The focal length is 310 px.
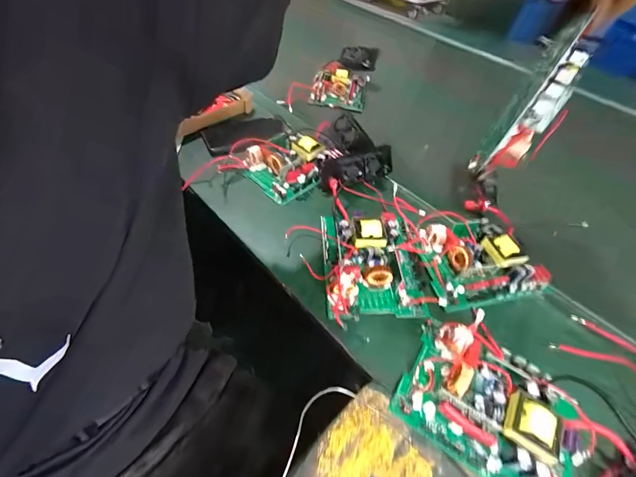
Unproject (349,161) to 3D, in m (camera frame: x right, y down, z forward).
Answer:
(0.051, -0.124, 0.501)

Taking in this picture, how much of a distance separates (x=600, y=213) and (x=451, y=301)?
0.48 meters

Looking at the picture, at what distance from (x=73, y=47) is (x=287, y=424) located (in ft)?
1.38

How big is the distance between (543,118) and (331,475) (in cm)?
41.9

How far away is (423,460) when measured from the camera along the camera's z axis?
0.30 metres

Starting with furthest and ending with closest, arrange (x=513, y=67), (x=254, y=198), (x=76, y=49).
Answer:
(x=513, y=67) → (x=254, y=198) → (x=76, y=49)

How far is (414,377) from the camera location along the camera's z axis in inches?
13.51

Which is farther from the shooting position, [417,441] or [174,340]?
[174,340]

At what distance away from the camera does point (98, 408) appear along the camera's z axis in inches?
12.54

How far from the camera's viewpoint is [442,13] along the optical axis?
4.268 feet

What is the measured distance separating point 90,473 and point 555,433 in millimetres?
441

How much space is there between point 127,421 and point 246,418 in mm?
134

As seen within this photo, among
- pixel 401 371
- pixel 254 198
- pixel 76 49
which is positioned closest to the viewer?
pixel 76 49

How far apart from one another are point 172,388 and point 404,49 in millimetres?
1338

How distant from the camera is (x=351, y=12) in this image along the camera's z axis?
1253mm

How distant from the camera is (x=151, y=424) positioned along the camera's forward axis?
35.0 cm

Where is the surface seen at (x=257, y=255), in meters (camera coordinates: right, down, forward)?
(-0.087, 0.024, 0.445)

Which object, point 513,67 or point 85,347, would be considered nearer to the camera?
point 85,347

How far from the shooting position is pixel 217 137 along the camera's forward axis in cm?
62.3

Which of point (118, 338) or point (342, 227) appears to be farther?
point (342, 227)

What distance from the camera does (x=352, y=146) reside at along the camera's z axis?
0.56 m

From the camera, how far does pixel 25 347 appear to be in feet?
0.69

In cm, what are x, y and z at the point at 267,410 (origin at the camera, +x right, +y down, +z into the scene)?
(-6.5, 22.2, 40.7)
